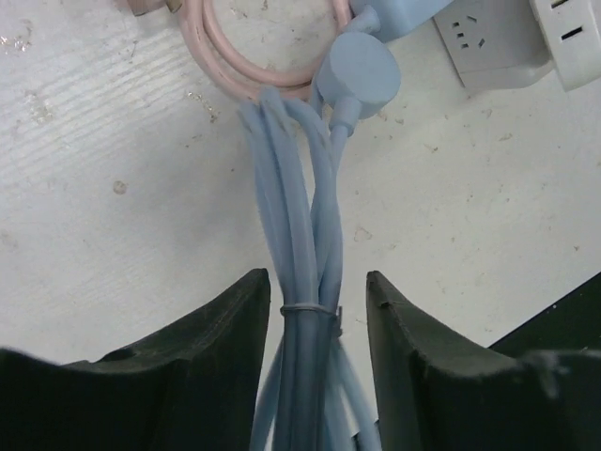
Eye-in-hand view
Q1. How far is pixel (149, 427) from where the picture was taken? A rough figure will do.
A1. Around 6 centimeters.

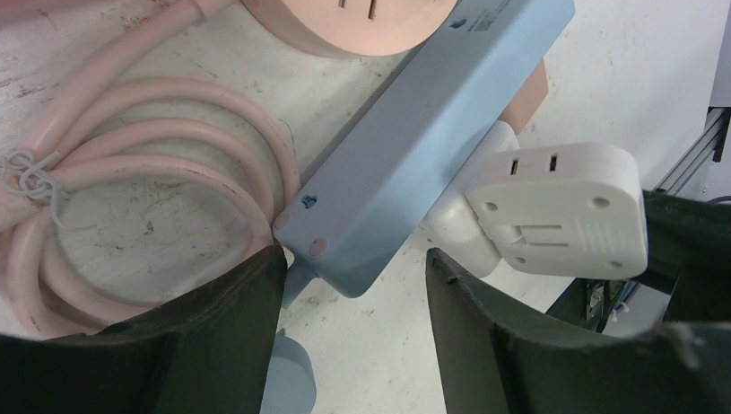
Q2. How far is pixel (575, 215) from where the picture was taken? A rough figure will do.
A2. Around 13 centimeters.

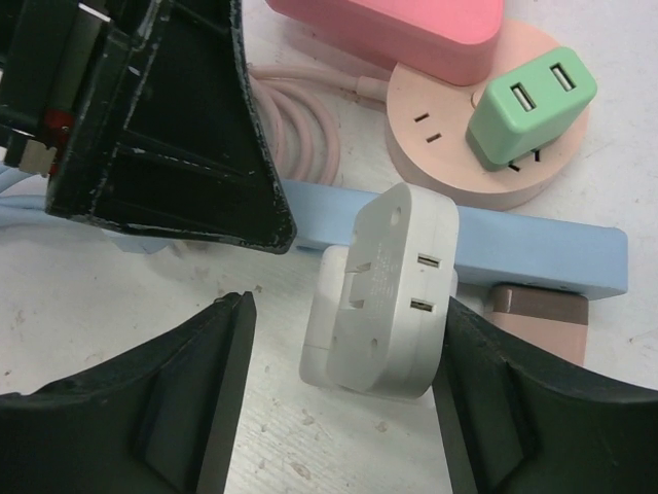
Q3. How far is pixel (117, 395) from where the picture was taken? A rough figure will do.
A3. Around 7 centimeters.

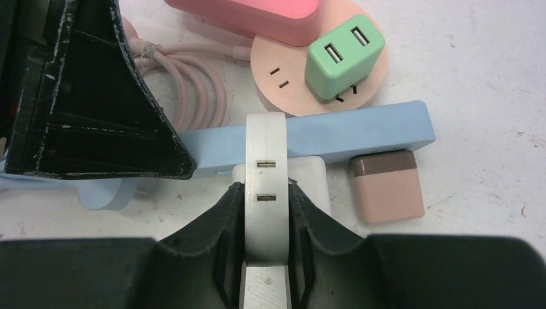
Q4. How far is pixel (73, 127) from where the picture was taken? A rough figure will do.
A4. Around 12 centimeters.

